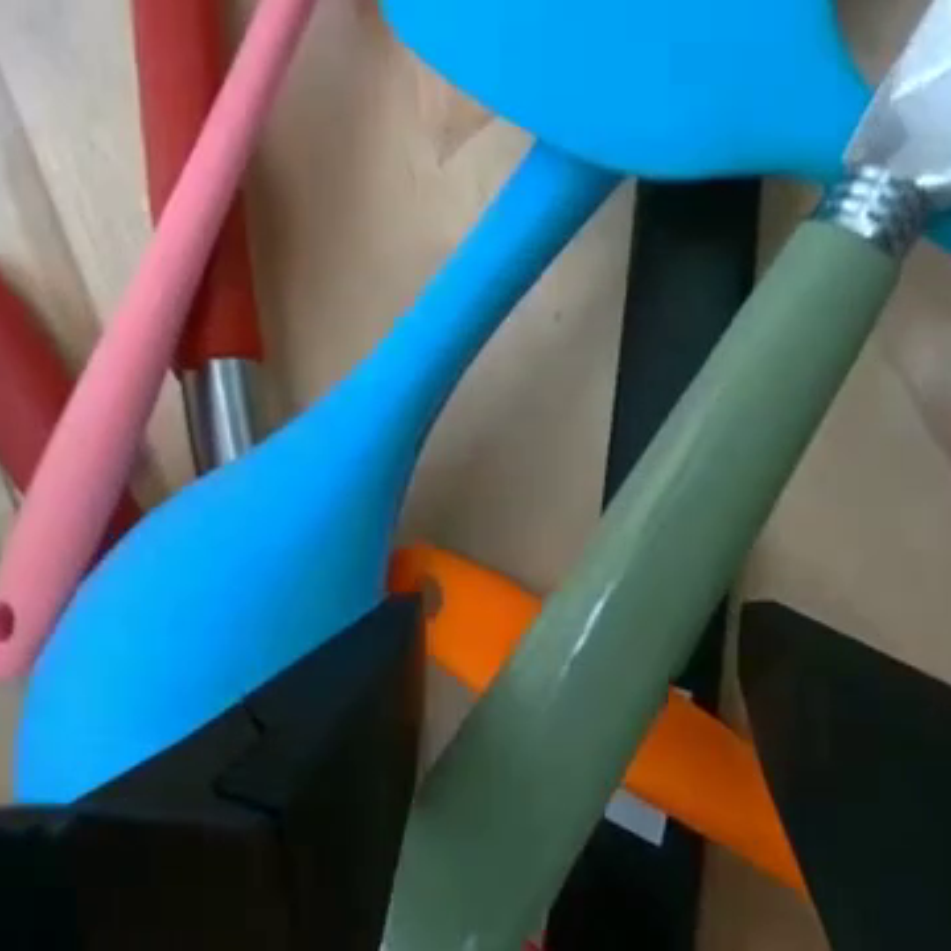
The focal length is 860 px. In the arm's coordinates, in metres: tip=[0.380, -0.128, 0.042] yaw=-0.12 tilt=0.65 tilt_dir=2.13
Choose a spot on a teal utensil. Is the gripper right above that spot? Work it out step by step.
Teal utensil: pixel (527, 775)
Where the gripper would land: (586, 634)
Offset right in the image ≈ 0.000 m
Offset up in the image ≈ -0.015 m
Image right, in the arm's axes = (cos(yaw), sin(yaw)) = (cos(-0.12), sin(-0.12)) = (0.993, -0.120)
Image up, in the arm's axes = (-sin(yaw), cos(yaw)) = (0.120, 0.993)
Move = offset right × image right + offset up × image up = 0.000 × (0.993, -0.120) + (-0.015) × (0.120, 0.993) = (-0.002, -0.015) m
New position = tip + move = (0.380, -0.128) + (-0.002, -0.015) = (0.378, -0.143) m
Distance to move = √((-0.002)² + (-0.015)²) = 0.015 m
Lined up (within 0.02 m)? 0.015 < 0.02, so yes
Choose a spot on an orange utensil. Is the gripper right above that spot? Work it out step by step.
Orange utensil: pixel (696, 775)
Where the gripper would land: (586, 634)
Offset right in the image ≈ 0.008 m
Offset up in the image ≈ -0.021 m
Image right, in the arm's axes = (cos(yaw), sin(yaw)) = (cos(-0.12), sin(-0.12)) = (0.993, -0.120)
Image up, in the arm's axes = (-sin(yaw), cos(yaw)) = (0.120, 0.993)
Move = offset right × image right + offset up × image up = 0.008 × (0.993, -0.120) + (-0.021) × (0.120, 0.993) = (0.005, -0.022) m
New position = tip + move = (0.380, -0.128) + (0.005, -0.022) = (0.385, -0.150) m
Distance to move = √(0.005² + (-0.022)²) = 0.023 m
Lined up (within 0.02 m)? 0.023 ≥ 0.02, so no
